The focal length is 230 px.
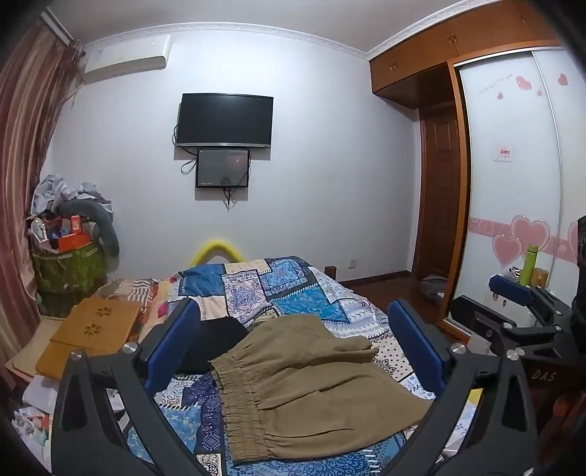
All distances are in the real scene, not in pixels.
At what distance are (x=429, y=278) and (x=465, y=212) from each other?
927 mm

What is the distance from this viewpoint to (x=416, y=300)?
6.331ft

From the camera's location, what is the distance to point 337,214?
206.6cm

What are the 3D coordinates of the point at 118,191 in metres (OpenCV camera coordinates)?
(-1.393, -0.352, 1.364)

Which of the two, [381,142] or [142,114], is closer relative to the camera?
[142,114]

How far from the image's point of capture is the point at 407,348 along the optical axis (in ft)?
0.281

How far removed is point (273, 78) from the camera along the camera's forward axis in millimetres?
1607

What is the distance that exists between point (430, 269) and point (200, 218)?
7.882 feet

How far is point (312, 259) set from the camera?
2.062 metres

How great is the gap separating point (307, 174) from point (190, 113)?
110.1 centimetres

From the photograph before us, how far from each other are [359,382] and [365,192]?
6.578ft

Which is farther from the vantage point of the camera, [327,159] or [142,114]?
[327,159]

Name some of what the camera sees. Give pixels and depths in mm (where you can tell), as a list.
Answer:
- black garment (216, 340): 617 mm
- television (225, 121): 1504 mm
- green bottle (529, 265)
- patchwork bedspread (278, 286): 973 mm
- wooden lap tray (91, 329)
- cluttered green basket (69, 271)

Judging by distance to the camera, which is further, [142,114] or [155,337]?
[142,114]

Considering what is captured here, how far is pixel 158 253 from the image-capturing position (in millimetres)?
1569

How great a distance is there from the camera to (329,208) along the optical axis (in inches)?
79.56

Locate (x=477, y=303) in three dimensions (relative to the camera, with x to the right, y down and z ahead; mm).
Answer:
(123, 45, 109)

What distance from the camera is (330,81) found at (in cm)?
178.2
